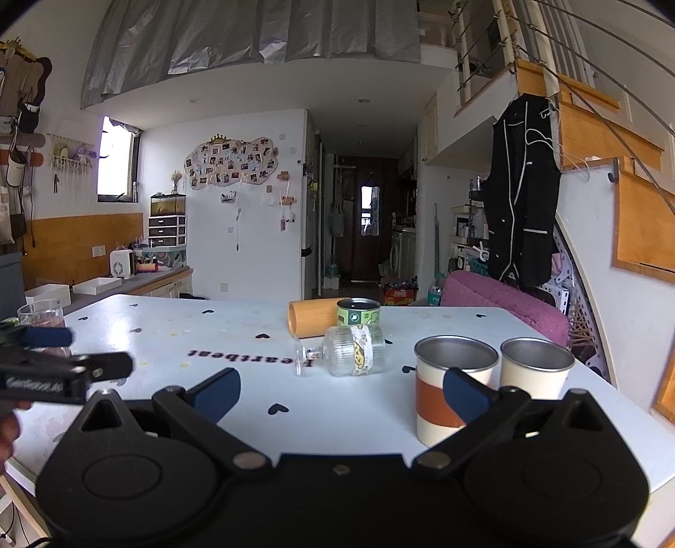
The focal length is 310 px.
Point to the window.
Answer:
(116, 162)

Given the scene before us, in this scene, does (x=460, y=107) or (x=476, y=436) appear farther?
(x=460, y=107)

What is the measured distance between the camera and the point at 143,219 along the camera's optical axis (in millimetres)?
2725

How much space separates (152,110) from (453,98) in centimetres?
240.7

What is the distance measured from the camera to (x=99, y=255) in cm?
211.6

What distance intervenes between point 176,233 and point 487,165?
2763mm

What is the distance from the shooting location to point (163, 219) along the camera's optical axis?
256.7cm

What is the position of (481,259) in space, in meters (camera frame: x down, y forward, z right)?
(-0.161, 1.411, 0.657)

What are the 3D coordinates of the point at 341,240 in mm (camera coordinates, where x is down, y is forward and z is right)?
(-801, 4779, -51)

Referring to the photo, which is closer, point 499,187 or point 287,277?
point 499,187

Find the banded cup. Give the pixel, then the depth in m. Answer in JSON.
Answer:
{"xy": [431, 400], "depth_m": 0.280}

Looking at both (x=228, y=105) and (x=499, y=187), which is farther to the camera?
(x=228, y=105)

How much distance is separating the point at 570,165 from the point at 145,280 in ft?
8.580

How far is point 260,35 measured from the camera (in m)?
1.431

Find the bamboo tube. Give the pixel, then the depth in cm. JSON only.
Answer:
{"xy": [314, 316], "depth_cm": 58.5}

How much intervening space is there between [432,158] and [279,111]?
1.444 meters

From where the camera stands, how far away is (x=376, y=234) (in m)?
4.821

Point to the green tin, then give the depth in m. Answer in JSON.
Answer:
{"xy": [359, 312], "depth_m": 0.513}

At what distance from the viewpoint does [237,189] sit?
2665 mm

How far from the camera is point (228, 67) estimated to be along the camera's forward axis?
153.8 centimetres

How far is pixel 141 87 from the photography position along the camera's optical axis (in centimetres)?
153.4
